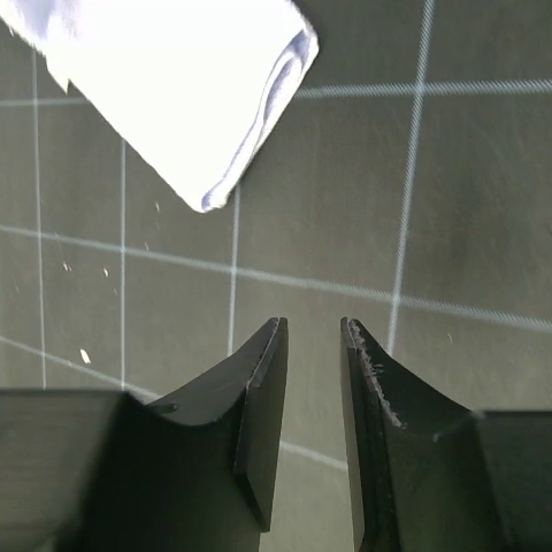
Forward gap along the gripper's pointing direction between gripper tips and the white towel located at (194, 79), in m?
0.191
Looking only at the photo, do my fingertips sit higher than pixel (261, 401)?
yes
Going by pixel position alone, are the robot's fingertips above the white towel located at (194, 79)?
no
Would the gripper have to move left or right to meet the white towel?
left
